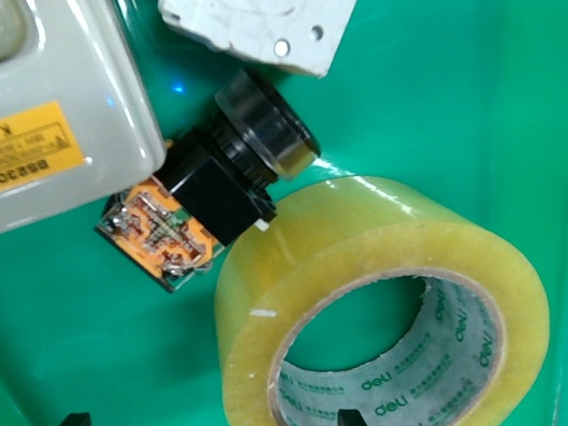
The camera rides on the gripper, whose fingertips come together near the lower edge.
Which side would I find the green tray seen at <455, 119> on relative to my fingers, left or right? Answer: Right.
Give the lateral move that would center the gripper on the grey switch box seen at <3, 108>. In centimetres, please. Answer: 3.9 cm left.
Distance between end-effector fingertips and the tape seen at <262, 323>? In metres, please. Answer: 0.065 m.
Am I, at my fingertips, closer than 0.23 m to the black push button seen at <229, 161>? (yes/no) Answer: Yes.
